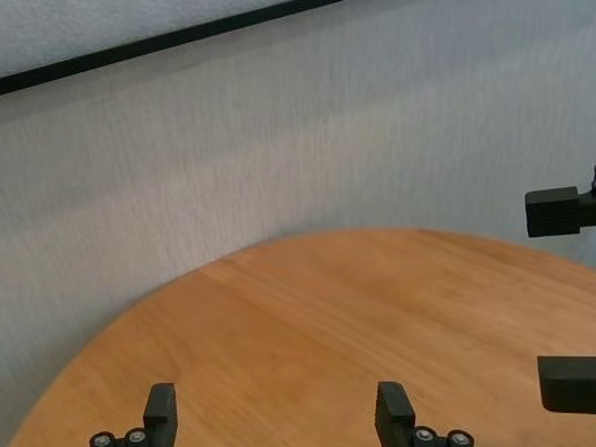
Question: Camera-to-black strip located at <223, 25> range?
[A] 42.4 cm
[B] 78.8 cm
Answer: [A]

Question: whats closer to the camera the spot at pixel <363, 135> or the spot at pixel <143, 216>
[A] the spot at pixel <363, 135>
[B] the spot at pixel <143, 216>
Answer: [B]

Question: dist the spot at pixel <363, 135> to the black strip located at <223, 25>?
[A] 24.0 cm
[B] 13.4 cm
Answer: [A]

